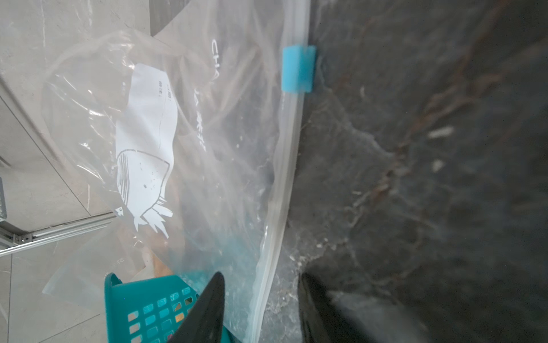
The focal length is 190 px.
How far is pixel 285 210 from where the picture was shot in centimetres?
9.4

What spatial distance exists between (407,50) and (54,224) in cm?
95.1

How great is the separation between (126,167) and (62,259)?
0.715 m

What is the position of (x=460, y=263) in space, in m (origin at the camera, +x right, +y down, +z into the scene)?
(0.047, 0.020, 0.046)

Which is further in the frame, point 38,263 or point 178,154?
point 38,263

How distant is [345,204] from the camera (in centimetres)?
6.7

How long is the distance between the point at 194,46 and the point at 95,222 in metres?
0.844

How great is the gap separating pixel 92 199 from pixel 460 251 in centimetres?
82.3

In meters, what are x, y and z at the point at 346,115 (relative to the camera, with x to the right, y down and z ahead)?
(0.026, -0.017, 0.062)

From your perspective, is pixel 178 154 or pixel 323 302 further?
pixel 178 154

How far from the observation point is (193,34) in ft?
0.426

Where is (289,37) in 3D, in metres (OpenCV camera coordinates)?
(0.010, -0.049, 0.074)

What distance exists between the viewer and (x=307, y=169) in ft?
0.257

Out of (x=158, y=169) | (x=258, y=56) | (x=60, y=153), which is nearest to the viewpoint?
(x=258, y=56)

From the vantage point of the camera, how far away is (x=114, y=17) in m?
0.292

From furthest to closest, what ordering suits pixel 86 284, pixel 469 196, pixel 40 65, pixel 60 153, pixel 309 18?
pixel 60 153 → pixel 86 284 → pixel 40 65 → pixel 309 18 → pixel 469 196

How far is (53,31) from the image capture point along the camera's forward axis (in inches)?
10.87

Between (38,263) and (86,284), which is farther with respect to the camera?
(38,263)

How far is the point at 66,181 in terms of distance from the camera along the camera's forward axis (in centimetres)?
50.8

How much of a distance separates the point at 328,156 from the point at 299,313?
2.93 inches

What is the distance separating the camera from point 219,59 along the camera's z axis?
113 millimetres

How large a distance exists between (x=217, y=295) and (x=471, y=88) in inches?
3.74

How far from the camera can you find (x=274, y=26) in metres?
0.079
